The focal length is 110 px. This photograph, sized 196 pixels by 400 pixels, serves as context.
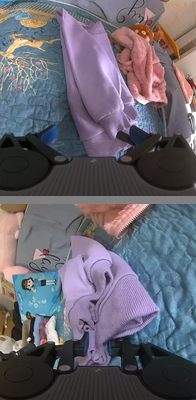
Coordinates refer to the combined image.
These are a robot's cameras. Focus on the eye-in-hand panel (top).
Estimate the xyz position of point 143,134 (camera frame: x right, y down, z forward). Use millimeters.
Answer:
(46, 37, 102)

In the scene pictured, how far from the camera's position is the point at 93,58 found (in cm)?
26.4

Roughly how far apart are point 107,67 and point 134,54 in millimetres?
191

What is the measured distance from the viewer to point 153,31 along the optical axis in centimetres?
64.1

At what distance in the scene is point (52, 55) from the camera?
0.256 meters

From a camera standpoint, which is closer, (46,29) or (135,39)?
(46,29)

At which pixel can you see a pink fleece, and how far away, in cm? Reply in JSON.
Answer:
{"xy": [141, 67], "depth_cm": 40.5}

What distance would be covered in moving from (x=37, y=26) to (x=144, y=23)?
69.5 centimetres

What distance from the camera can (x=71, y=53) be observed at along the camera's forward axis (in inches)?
9.81

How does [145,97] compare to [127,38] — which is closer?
[145,97]

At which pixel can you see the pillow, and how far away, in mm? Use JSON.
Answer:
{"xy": [113, 10], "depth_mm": 513}

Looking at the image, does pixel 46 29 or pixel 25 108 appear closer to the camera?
pixel 25 108

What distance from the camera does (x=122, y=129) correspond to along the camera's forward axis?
0.237 m

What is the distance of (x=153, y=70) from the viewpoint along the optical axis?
19.45 inches

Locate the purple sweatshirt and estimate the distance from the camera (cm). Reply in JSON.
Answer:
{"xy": [91, 78], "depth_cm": 24.7}

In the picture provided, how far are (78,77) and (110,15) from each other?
1.803ft

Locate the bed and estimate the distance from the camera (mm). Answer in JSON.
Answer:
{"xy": [14, 105], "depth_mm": 163}

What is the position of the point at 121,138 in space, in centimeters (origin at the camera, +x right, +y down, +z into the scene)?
(5.0, 8.4, 22.0)

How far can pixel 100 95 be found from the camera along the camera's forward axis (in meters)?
0.238

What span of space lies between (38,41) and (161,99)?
0.506 meters

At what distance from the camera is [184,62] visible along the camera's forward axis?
75.6 cm
